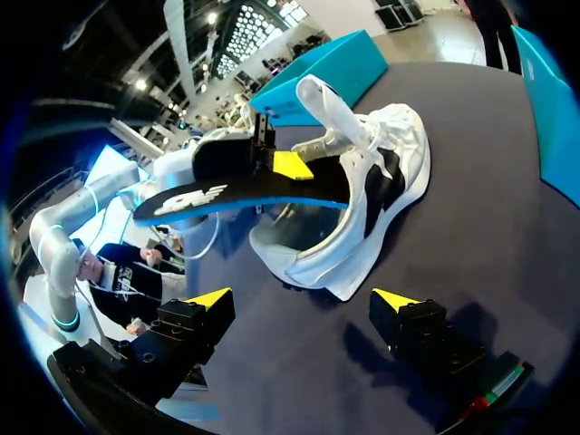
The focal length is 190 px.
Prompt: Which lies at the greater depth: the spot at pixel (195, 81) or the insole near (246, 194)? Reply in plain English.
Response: Checking the spot at pixel (195, 81) against the insole near (246, 194), the farther from the camera turns out to be the spot at pixel (195, 81).

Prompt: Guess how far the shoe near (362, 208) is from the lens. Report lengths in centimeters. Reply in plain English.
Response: In this image, the depth of the shoe near (362, 208) is roughly 16.3 centimeters.

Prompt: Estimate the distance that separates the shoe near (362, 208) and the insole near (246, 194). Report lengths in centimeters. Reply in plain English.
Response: A straight line from the shoe near (362, 208) to the insole near (246, 194) would be 10.0 centimeters long.

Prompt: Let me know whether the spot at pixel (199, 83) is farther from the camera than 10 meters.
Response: nope

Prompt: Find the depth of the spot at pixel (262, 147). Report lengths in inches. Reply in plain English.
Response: The z-distance from the camera to the spot at pixel (262, 147) is 8.5 inches.

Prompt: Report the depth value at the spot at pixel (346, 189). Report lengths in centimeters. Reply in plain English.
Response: The depth of the spot at pixel (346, 189) is 16.7 centimeters.

